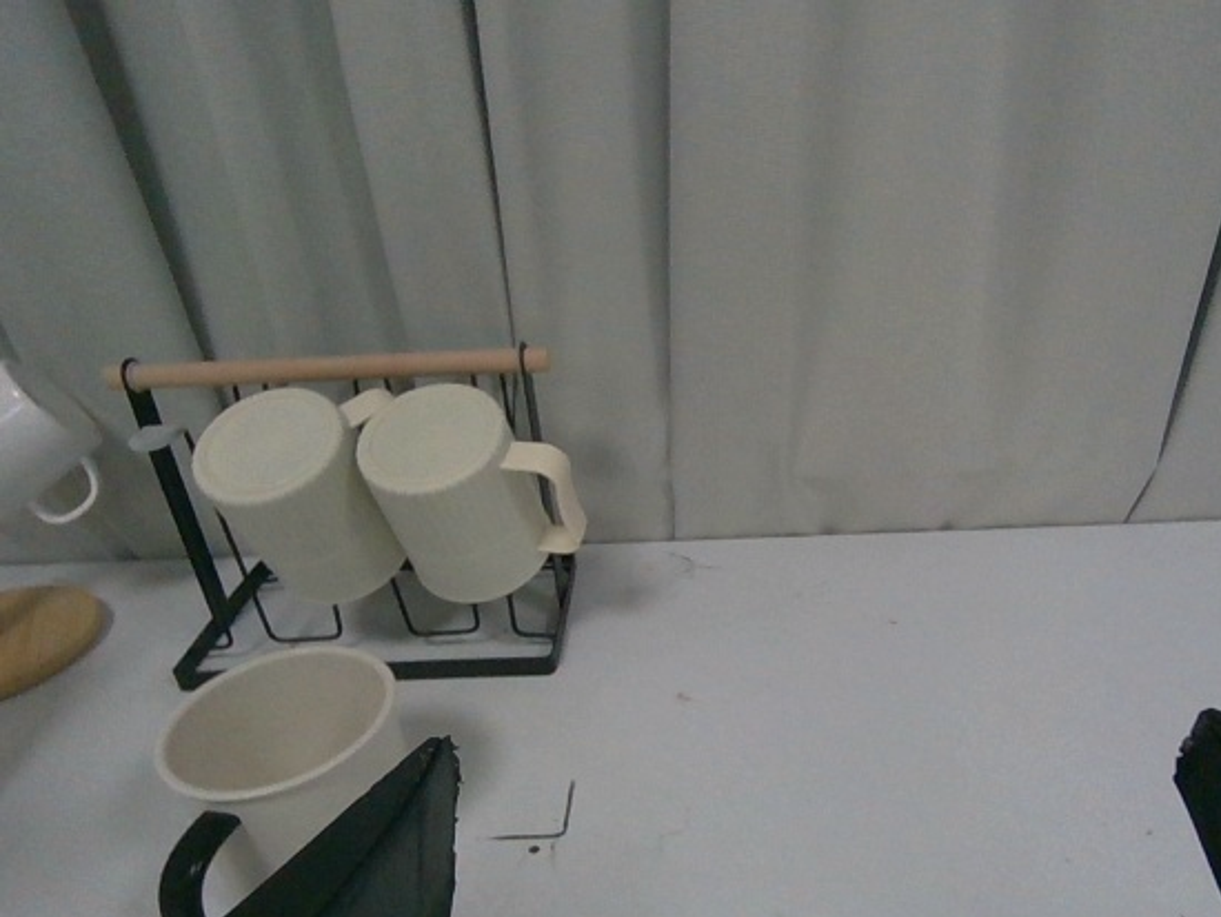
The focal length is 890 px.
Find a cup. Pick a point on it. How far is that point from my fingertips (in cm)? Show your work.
Where the fingertips would meet: at (780, 742), depth ~ 10.0 cm
Cup: at (447, 467), depth ~ 42.6 cm
Ahead = object depth - fingertip depth = 42.6 - 10.0 = 32.6 cm
Right of the fingertips ~ -13.5 cm
Down from the fingertips ~ -5.9 cm
Distance = sqrt(ahead**2 + right**2 + down**2) = sqrt(32.6**2 + (-13.5)**2 + (-5.9)**2) = 35.8 cm
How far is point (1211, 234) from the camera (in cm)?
51.0
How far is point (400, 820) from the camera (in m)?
0.08
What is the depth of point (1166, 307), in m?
0.54
